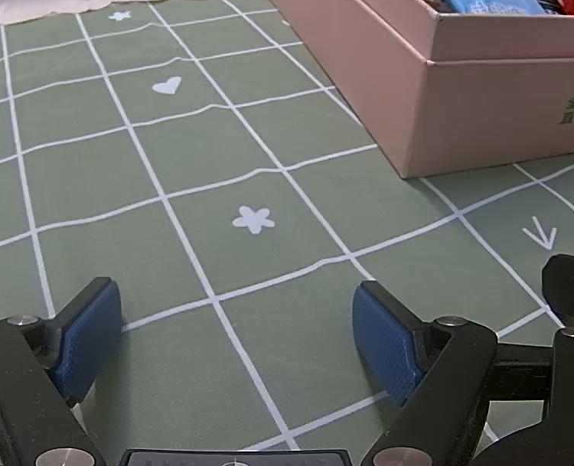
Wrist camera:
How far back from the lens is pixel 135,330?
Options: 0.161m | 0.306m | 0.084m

0.161m

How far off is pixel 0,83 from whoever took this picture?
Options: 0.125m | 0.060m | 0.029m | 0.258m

0.258m

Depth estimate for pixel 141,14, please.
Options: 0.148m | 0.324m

0.324m

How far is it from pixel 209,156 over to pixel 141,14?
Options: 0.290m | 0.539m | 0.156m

0.156m

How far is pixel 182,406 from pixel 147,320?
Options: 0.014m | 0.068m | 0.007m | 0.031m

0.031m

